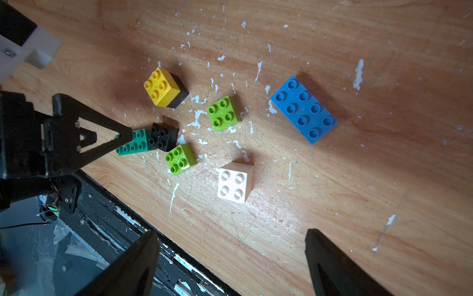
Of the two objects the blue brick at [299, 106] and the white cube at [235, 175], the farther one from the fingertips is the blue brick.
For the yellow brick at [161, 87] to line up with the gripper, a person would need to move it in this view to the right.
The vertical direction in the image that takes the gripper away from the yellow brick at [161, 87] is down.
